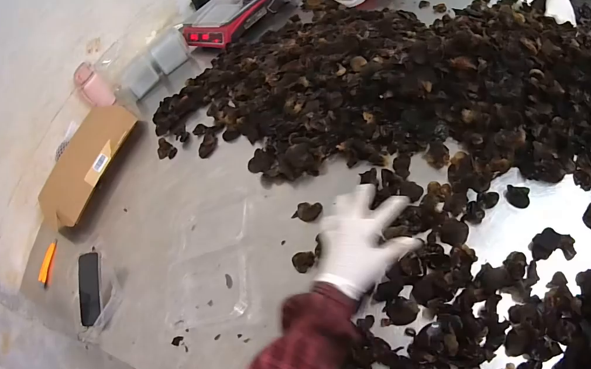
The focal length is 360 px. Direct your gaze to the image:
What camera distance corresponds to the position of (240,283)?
23.68 inches

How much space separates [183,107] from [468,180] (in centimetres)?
77.4

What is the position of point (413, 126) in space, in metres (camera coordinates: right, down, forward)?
(0.210, -0.109, 0.626)

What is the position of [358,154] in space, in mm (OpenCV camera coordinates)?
(114, -55, 645)

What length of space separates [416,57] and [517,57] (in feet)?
0.637

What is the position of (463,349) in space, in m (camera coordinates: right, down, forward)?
(0.205, 0.213, 0.387)

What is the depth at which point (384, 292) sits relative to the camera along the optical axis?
49.2 cm

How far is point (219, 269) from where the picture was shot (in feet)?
2.091

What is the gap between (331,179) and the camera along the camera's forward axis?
0.674 meters

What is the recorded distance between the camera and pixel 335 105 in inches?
27.12

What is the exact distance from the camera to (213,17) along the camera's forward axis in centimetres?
115.2

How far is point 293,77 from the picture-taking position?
28.50 inches

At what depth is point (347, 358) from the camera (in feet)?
1.448

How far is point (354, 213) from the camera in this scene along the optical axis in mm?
470
